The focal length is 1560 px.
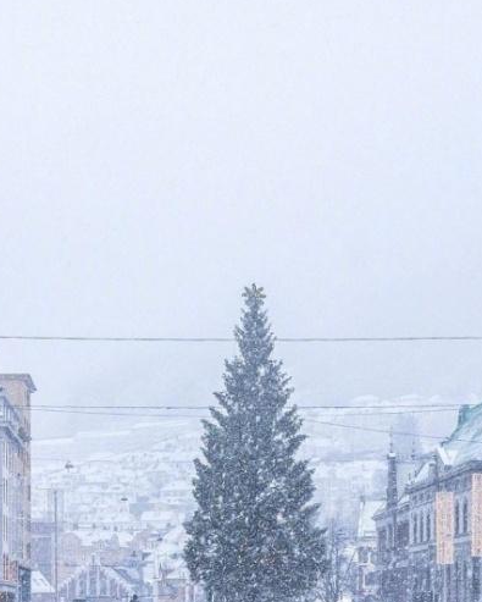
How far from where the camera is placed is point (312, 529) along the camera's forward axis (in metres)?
65.6

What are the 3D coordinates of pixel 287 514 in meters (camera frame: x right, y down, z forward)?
(1.95, 8.98, 65.15)

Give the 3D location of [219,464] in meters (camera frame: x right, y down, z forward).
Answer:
(-0.93, 6.93, 65.75)

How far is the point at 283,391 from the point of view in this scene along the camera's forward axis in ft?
221

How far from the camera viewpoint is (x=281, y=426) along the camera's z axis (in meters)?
66.5

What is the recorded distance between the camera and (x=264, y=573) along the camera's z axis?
63518mm

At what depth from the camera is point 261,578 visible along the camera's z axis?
63.4m

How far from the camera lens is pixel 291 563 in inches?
2516

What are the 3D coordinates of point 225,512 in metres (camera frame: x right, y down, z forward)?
(-0.66, 8.82, 64.80)

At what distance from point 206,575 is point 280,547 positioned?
326 centimetres

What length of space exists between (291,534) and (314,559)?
4.74 feet

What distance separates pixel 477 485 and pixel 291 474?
10.2 m

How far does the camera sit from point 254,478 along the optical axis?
65.3 m

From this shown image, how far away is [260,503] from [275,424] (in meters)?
3.62

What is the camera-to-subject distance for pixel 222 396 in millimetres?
66846

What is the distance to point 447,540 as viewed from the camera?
7927cm
